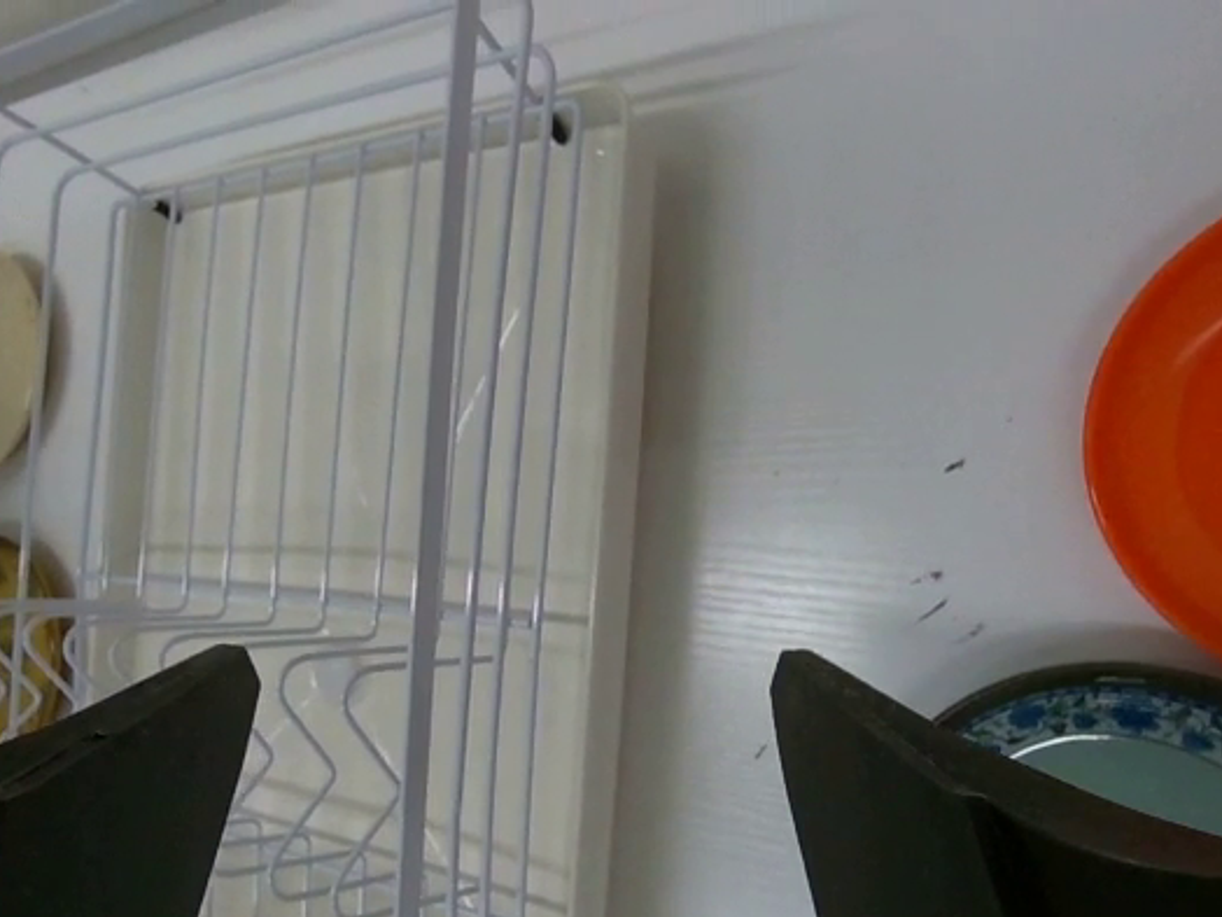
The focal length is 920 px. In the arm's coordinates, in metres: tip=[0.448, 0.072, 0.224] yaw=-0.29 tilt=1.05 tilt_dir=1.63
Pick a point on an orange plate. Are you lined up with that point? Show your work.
Orange plate: at (1181, 397)
Where the gripper would land, going straight down: (830, 647)
Error right in the image ≈ 0.107 m
Error up in the image ≈ 0.075 m
Image right, in the arm's axes = (cos(yaw), sin(yaw)) = (cos(-0.29), sin(-0.29)) = (0.958, -0.286)
Image up, in the arm's axes = (-sin(yaw), cos(yaw)) = (0.286, 0.958)
Move = error right × image right + error up × image up = 0.107 × (0.958, -0.286) + 0.075 × (0.286, 0.958) = (0.124, 0.041) m
Goal = tip + move = (0.448, 0.072) + (0.124, 0.041) = (0.572, 0.113) m
Distance to move = √(0.124² + 0.041²) = 0.131 m
Lined up (within 0.02 m)? 0.131 ≥ 0.02, so no
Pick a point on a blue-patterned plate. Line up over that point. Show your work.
Blue-patterned plate: at (1169, 745)
Where the gripper would land, going straight down: (830, 647)
Error right in the image ≈ 0.100 m
Error up in the image ≈ -0.028 m
Image right, in the arm's axes = (cos(yaw), sin(yaw)) = (cos(-0.29), sin(-0.29)) = (0.958, -0.286)
Image up, in the arm's axes = (-sin(yaw), cos(yaw)) = (0.286, 0.958)
Move = error right × image right + error up × image up = 0.100 × (0.958, -0.286) + (-0.028) × (0.286, 0.958) = (0.088, -0.055) m
Goal = tip + move = (0.448, 0.072) + (0.088, -0.055) = (0.536, 0.017) m
Distance to move = √(0.088² + (-0.055)²) = 0.104 m
Lined up before moving (within 0.02 m)? 0.104 ≥ 0.02, so no
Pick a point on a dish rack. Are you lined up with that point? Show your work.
Dish rack: at (334, 430)
Where the gripper would land, going straight down: (830, 647)
Error right in the image ≈ -0.217 m
Error up in the image ≈ 0.098 m
Image right, in the arm's axes = (cos(yaw), sin(yaw)) = (cos(-0.29), sin(-0.29)) = (0.958, -0.286)
Image up, in the arm's axes = (-sin(yaw), cos(yaw)) = (0.286, 0.958)
Move = error right × image right + error up × image up = -0.217 × (0.958, -0.286) + 0.098 × (0.286, 0.958) = (-0.180, 0.156) m
Goal = tip + move = (0.448, 0.072) + (-0.180, 0.156) = (0.268, 0.228) m
Distance to move = √((-0.180)² + 0.156²) = 0.238 m
Lined up (within 0.02 m)? 0.238 ≥ 0.02, so no
